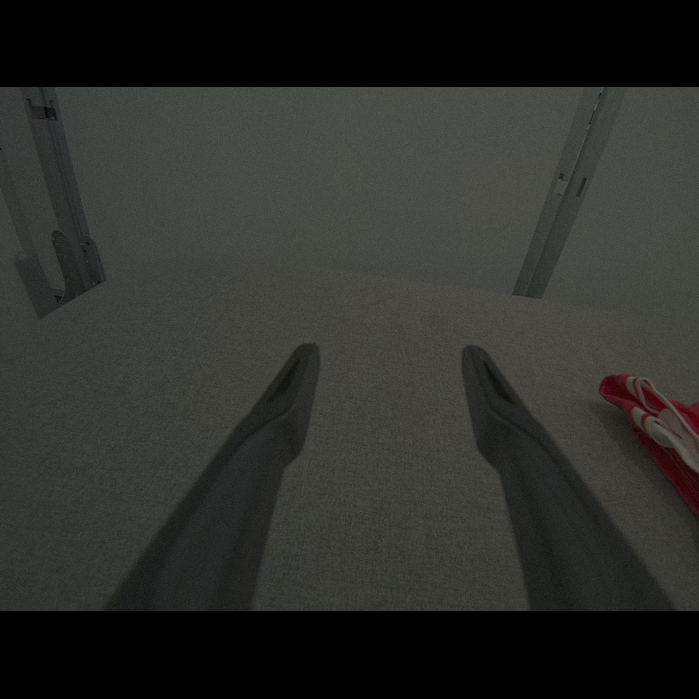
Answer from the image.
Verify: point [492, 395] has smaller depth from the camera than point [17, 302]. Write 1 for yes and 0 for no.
1
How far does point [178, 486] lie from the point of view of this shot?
~207 mm
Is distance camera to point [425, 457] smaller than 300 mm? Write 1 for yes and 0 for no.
1
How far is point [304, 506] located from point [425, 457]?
~81 mm
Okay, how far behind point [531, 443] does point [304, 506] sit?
~131 mm
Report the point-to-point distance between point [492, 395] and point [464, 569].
~144 mm
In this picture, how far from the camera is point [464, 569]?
~180 mm
